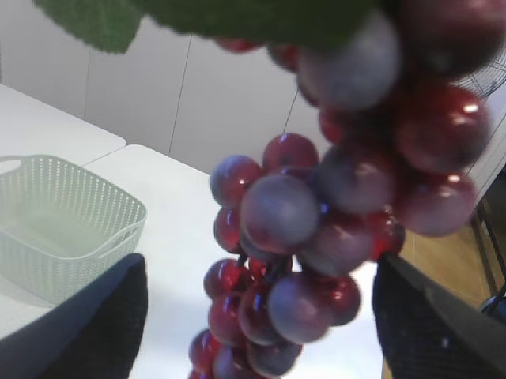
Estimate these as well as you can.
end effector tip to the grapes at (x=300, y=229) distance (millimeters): 35
